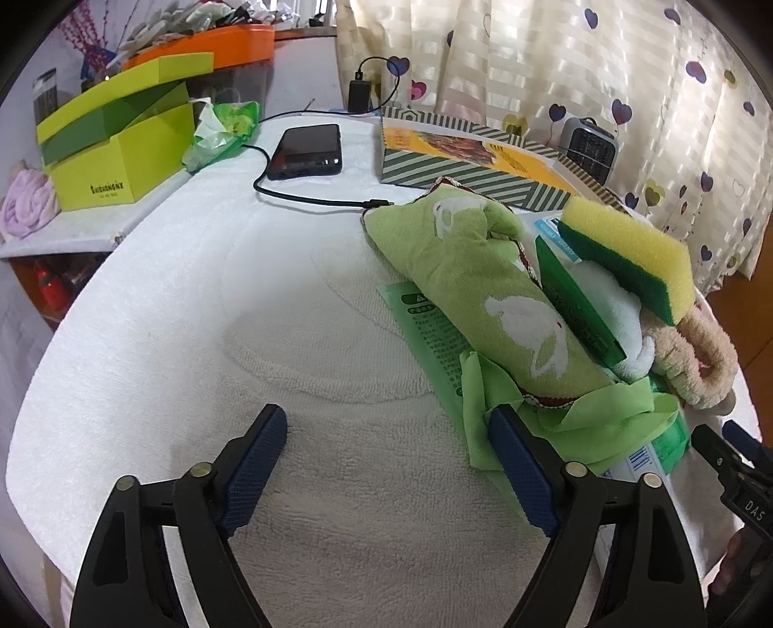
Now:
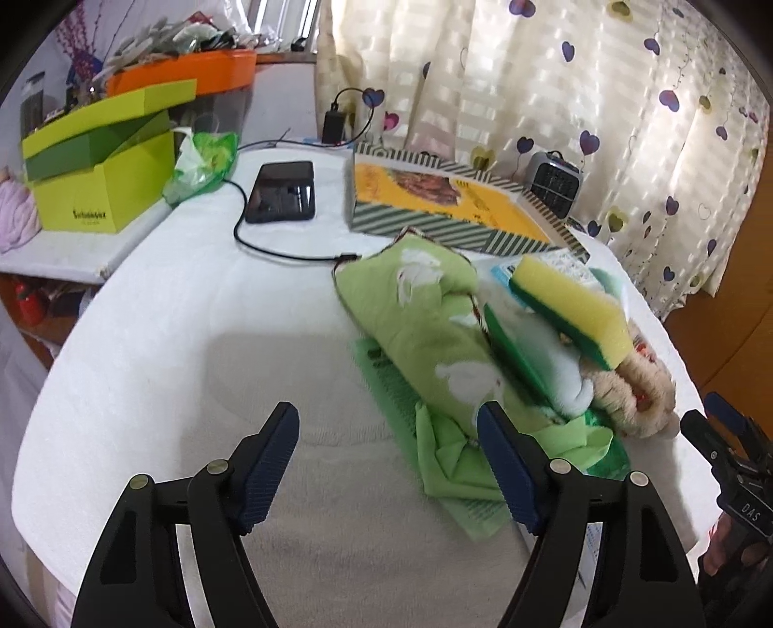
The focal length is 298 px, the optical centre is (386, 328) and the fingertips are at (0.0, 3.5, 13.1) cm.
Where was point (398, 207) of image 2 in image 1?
[431, 156]
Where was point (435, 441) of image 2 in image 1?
[484, 400]
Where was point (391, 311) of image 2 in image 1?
[428, 245]
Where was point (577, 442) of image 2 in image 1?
[645, 405]
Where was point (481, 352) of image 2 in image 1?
[536, 289]
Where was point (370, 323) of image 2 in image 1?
[404, 261]
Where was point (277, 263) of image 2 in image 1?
[300, 211]
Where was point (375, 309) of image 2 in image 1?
[409, 246]
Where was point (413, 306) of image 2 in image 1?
[454, 233]
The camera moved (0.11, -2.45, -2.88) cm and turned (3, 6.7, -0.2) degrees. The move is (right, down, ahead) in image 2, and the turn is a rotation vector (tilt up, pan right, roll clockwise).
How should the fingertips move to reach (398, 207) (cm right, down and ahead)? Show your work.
Same point in image 1: (431, 156)
Lens distortion: too large to triangulate
Estimated depth: about 26.7 cm
Right of the camera: about 1.2 cm
Down from the camera: about -11.4 cm
Offset = (right, down, depth) - fingertips = (1.2, -11.4, 26.7) - (0.0, 3.5, 13.1) = (1.2, -14.9, 13.6) cm
Between the fingers? no
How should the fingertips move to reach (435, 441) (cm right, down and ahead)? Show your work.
Same point in image 1: (484, 400)
Lens distortion: too large to triangulate
Estimated depth: about 15.0 cm
Right of the camera: about 2.6 cm
Down from the camera: about 6.1 cm
Offset = (right, down, depth) - fingertips = (2.6, 6.1, 15.0) - (0.0, 3.5, 13.1) = (2.6, 2.6, 1.9) cm
Between the fingers? no
